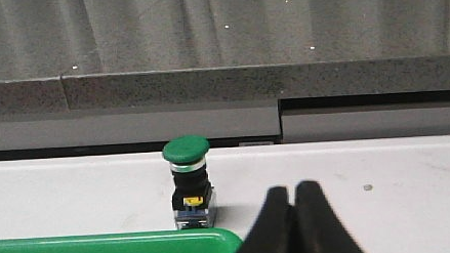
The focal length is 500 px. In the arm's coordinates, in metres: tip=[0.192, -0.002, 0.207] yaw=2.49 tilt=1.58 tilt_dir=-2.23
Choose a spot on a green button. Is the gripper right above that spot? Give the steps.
Green button: pixel (188, 181)
Where the gripper would land: below the picture
Offset right in the picture ≈ -0.099 m
Offset up in the picture ≈ 0.263 m
Picture right, in the arm's axes = (cos(yaw), sin(yaw)) = (cos(2.49), sin(2.49)) = (-0.795, 0.606)
Picture up, in the arm's axes = (-sin(yaw), cos(yaw)) = (-0.606, -0.795)
Move = offset right × picture right + offset up × picture up = -0.099 × (-0.795, 0.606) + 0.263 × (-0.606, -0.795) = (-0.081, -0.269) m
Goal = tip + move = (0.192, -0.002) + (-0.081, -0.269) = (0.111, -0.271) m
Distance to move = √((-0.081)² + (-0.269)²) = 0.281 m
Lined up (within 0.02 m)? 0.281 ≥ 0.02, so no
